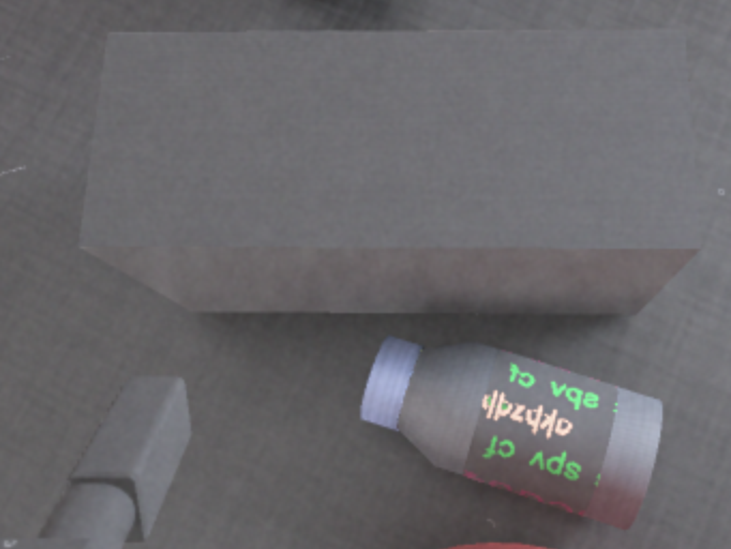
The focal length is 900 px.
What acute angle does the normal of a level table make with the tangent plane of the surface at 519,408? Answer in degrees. 81
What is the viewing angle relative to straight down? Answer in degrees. 14
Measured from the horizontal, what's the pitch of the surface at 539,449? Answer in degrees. 19
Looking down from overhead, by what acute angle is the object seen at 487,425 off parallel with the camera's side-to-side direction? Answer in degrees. 19
